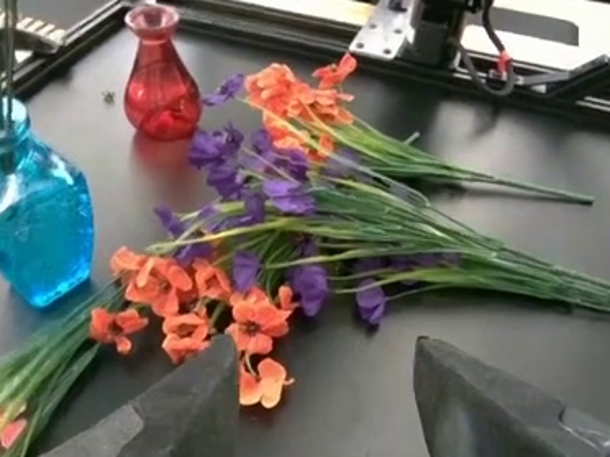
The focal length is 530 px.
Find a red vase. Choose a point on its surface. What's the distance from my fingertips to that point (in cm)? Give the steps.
Where the fingertips would meet: pixel (331, 359), depth: about 11.0 cm
Red vase: pixel (159, 76), depth: about 45.1 cm
Ahead = object depth - fingertip depth = 45.1 - 11.0 = 34.1 cm
Right of the fingertips: about -11.4 cm
Down from the fingertips: about -18.2 cm
Straight-line distance = sqrt(ahead^2 + right^2 + down^2) = sqrt(34.1^2 + (-11.4)^2 + (-18.2)^2) = 40.3 cm
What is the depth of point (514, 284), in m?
0.375
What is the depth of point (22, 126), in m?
0.292
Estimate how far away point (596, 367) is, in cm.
34.2
